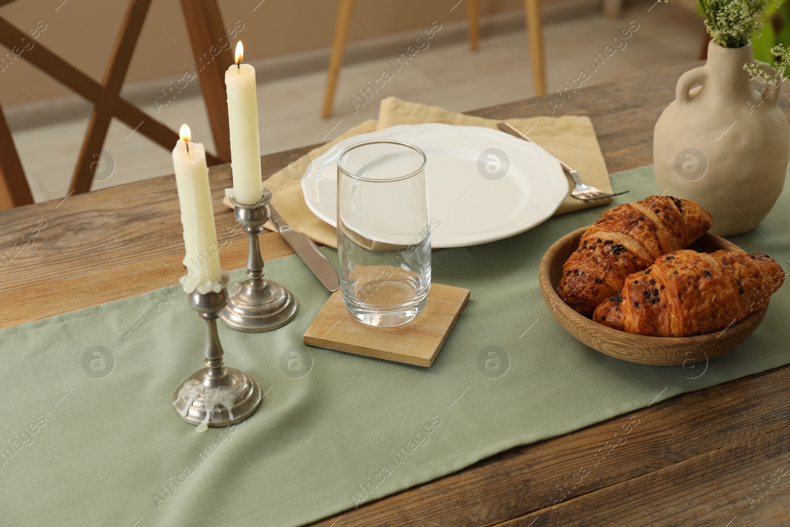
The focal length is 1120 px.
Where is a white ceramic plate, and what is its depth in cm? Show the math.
Position in the image: (460, 182)
Edges: (309, 171), (567, 189)
Apparent span = √((567 − 309)² + (189 − 171)²) = 259 px
Physical span ≈ 27.0 cm
Depth = focal length × physical span / apparent span = 1120 × 27.0 / 259 = 116.8 cm
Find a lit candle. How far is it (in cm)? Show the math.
Position in the image: (197, 217)
Edges: (185, 125), (206, 292)
Apparent span = √((206 − 185)² + (292 − 125)²) = 168 px
Physical span ≈ 12.0 cm
Depth = focal length × physical span / apparent span = 1120 × 12.0 / 168 = 80.0 cm
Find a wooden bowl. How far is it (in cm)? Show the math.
Position in the image: (633, 341)
Edges: (541, 290), (740, 342)
Apparent span = √((740 − 541)² + (342 − 290)²) = 206 px
Physical span ≈ 16.4 cm
Depth = focal length × physical span / apparent span = 1120 × 16.4 / 206 = 89.2 cm
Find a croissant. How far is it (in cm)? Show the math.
Position in the image: (692, 293)
Edges: (592, 317), (784, 272)
Apparent span = √((784 − 592)² + (317 − 272)²) = 197 px
Physical span ≈ 15.6 cm
Depth = focal length × physical span / apparent span = 1120 × 15.6 / 197 = 88.7 cm
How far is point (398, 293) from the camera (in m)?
0.95
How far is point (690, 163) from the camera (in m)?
1.07
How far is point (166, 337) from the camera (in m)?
0.97
